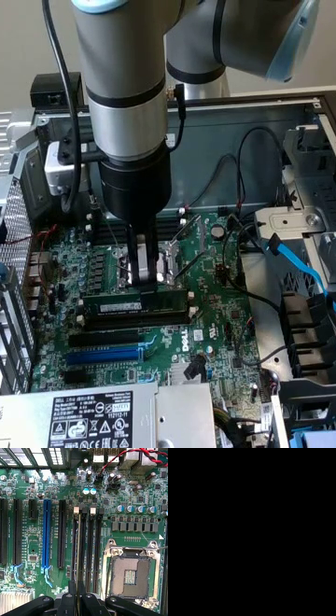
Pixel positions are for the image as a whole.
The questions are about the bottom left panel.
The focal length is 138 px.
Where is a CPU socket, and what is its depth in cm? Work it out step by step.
Pixel: (133, 575)
Edge pixels: (129, 597), (131, 556)
Span in pixels = √((131 − 129)² + (597 − 556)²) = 41 px
Physical span ≈ 5.8 cm
Distance = focal length × physical span ÷ span in pixels = 138 × 5.8 ÷ 41 = 19.5 cm
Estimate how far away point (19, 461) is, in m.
0.17
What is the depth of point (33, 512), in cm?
18.3
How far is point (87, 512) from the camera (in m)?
0.17
